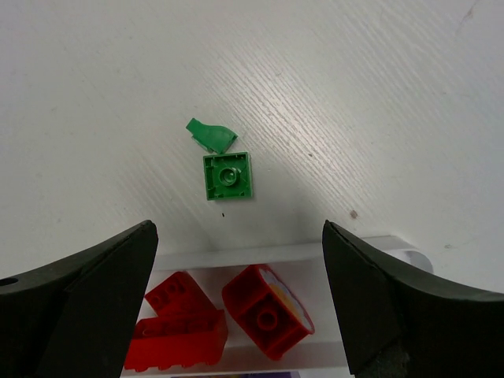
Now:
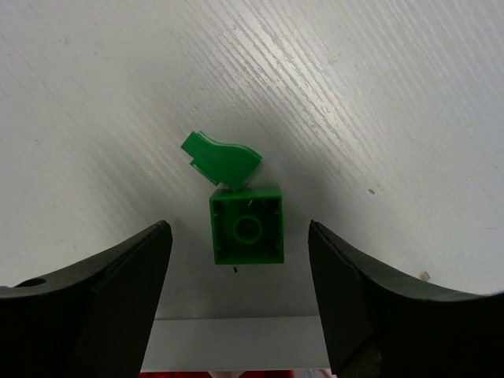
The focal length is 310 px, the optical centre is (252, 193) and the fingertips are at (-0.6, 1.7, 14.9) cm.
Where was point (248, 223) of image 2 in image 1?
[228, 172]
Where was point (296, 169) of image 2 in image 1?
[260, 142]
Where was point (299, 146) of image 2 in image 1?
[261, 127]
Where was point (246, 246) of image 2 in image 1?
[227, 187]
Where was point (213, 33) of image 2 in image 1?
[205, 61]
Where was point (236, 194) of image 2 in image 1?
[220, 154]
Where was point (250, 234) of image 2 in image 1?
[229, 178]
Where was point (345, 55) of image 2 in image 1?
[285, 70]
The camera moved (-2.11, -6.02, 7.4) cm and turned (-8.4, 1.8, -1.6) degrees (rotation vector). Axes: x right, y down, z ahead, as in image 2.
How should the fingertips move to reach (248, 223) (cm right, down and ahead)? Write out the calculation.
Same point in image 1: (228, 172)
Lens distortion: small
With the camera's turn undone = (228, 172) rotated by (8.4, -1.8, 1.6) degrees = (219, 125)
Parallax in y = 125 - 223 = -98 px
Pixels from centre = 125 - 193 = -68 px
Depth = (focal length * move down - pixels from centre * move ahead) / parallax = (310 * (-6.02) - (-68) * 7.4) / (-98) = (-1866.2 - (-503.2)) / (-98) = -1363 / (-98) = 13.9 cm
Right of the camera = (x - centre x) * depth / focal length = (248 - 252) * 13.9 / 310 = -0.2 cm
Down from the camera = (y - centre y) * depth / focal length = (223 - 193) * 13.9 / 310 = 1.3 cm
From the fingertips = (right, down, depth) - fingertips = (-0.2, 1.3, 13.9) - (-0.6, 1.7, 14.9) = (0.4, -0.4, -1.0) cm
Between the fingers? yes
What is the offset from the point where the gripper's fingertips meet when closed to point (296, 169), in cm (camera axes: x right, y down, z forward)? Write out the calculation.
Same point in image 1: (260, 142)
Lens distortion: small
With the camera's turn undone = (260, 142) rotated by (8.4, -1.8, 1.6) degrees = (252, 94)
Parallax in y = 94 - 169 = -75 px
Pixels from centre = 94 - 193 = -99 px
Depth = (focal length * move down - pixels from centre * move ahead) / parallax = (310 * (-6.02) - (-99) * 7.4) / (-75) = (-1866.2 - (-732.6)) / (-75) = -1133.6 / (-75) = 15.1 cm
Right of the camera = (x - centre x) * depth / focal length = (296 - 252) * 15.1 / 310 = 2.1 cm
Down from the camera = (y - centre y) * depth / focal length = (169 - 193) * 15.1 / 310 = -1.2 cm
From the fingertips = (right, down, depth) - fingertips = (2.1, -1.2, 15.1) - (-0.6, 1.7, 14.9) = (2.7, -2.9, 0.2) cm
Between the fingers? no
